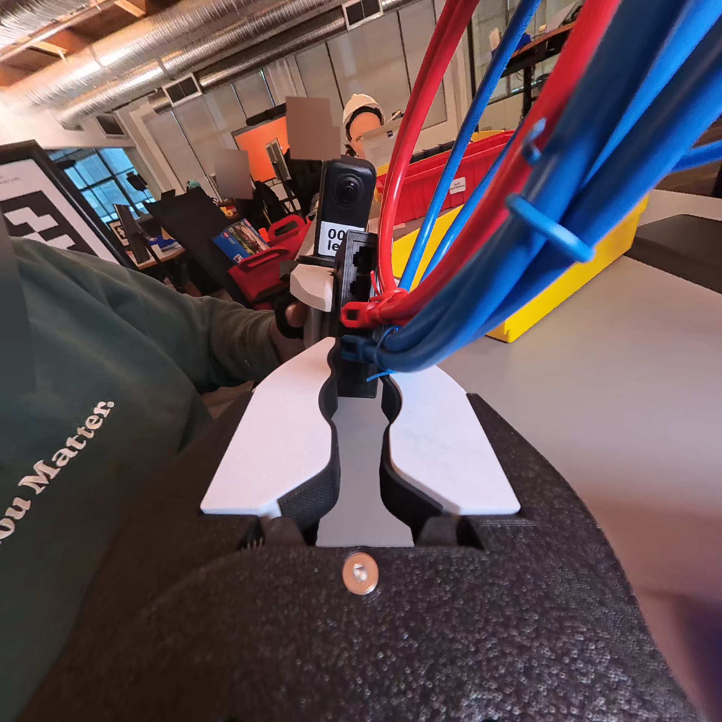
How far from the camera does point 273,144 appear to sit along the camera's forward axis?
2.647 meters

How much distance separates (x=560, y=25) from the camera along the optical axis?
236.4 centimetres

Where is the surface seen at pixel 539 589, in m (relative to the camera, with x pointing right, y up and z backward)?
(0.028, -0.036, -0.048)

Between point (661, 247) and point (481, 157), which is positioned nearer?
point (661, 247)

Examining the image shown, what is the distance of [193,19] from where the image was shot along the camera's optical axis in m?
3.831

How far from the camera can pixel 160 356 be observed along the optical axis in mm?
344

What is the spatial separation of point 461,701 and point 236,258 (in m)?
1.305

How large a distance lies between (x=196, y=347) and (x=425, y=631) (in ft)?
1.401

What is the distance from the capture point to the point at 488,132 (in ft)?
3.322

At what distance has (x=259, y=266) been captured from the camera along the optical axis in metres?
1.043

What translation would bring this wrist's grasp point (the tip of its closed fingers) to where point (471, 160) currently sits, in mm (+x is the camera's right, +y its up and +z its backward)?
(264, 471, -580)

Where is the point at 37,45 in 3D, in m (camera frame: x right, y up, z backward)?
(-3.718, 3.632, -3.485)

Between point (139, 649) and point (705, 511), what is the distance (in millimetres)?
280

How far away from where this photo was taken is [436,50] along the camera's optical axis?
0.328 feet

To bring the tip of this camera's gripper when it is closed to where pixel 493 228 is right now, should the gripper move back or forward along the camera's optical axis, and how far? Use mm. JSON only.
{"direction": "back", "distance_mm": 84}

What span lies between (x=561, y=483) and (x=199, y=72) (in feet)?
23.762

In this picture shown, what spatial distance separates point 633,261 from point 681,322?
15.3cm

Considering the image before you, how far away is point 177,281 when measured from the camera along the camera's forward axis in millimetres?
3073

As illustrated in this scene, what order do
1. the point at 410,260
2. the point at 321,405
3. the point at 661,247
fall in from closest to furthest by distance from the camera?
the point at 321,405 < the point at 410,260 < the point at 661,247

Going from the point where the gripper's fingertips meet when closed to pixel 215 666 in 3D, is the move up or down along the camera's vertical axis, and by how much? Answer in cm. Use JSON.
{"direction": "down", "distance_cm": 4.9}

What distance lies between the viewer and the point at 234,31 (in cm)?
417.8

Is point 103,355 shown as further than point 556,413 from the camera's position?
Yes

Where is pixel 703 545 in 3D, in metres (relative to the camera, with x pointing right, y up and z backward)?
(0.193, -0.104, -0.171)

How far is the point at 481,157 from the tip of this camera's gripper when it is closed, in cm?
80.7

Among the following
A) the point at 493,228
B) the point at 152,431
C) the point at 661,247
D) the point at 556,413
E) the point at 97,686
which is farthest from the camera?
the point at 661,247

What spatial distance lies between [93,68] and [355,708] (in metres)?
6.353

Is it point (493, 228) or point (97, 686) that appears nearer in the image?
point (97, 686)
